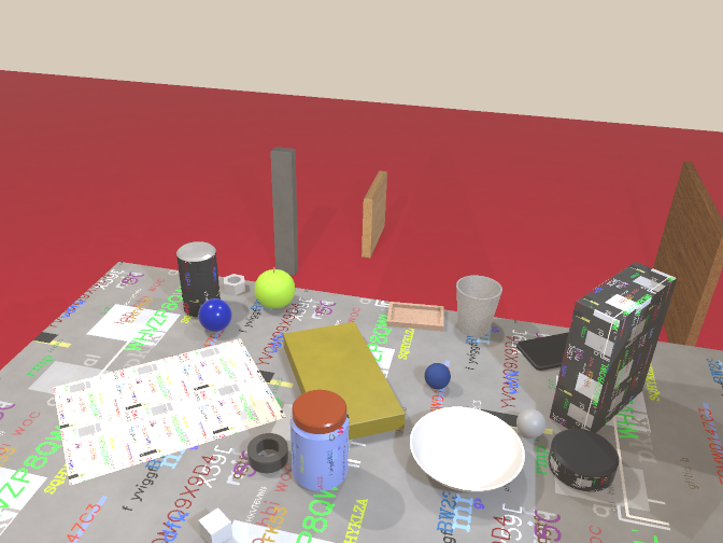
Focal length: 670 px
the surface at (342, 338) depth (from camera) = 108.5 cm
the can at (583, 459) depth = 86.7 cm
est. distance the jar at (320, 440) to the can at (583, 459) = 34.4 cm
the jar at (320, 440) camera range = 80.1 cm
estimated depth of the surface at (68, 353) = 107.6 cm
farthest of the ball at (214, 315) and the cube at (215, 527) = The ball
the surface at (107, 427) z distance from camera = 93.6 cm
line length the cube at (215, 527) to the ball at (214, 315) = 41.1 cm
